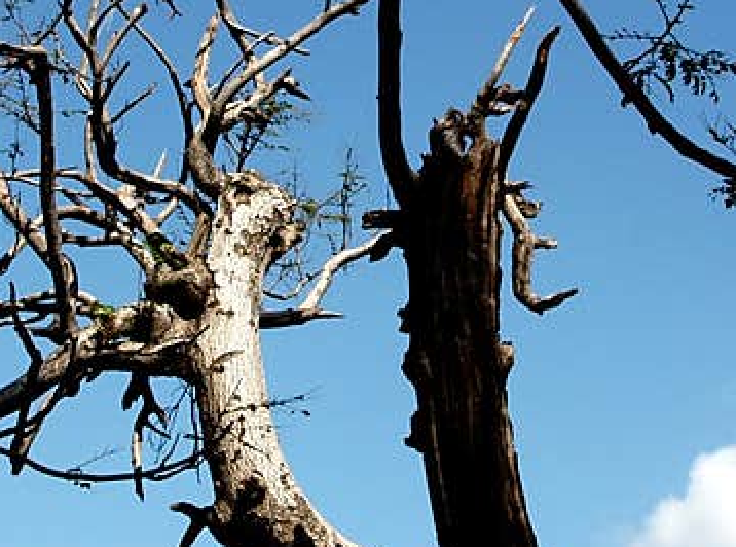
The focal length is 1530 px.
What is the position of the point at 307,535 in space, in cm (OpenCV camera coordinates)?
(-18, 80, 472)

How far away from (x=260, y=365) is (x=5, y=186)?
127 cm

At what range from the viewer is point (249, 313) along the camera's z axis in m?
5.91

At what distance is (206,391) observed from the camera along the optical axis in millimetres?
5550

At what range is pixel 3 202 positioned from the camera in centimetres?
594

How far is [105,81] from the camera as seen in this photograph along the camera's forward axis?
22.2ft

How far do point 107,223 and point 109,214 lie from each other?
0.12 meters

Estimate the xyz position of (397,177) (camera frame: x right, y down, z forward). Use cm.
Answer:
(8, -26, 407)

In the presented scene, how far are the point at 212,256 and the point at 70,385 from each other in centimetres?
83

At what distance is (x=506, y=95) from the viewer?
4.68 metres

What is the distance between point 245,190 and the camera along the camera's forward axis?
6570mm

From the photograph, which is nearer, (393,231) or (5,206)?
(393,231)

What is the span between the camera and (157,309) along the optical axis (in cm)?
592

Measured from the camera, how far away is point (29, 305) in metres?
6.32

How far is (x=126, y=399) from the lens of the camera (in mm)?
6135

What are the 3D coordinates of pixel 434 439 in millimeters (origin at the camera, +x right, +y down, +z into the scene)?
(176, 434, 4060)

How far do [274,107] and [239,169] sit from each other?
50 centimetres

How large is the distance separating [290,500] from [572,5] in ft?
7.26

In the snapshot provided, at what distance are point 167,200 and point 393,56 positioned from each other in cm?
357
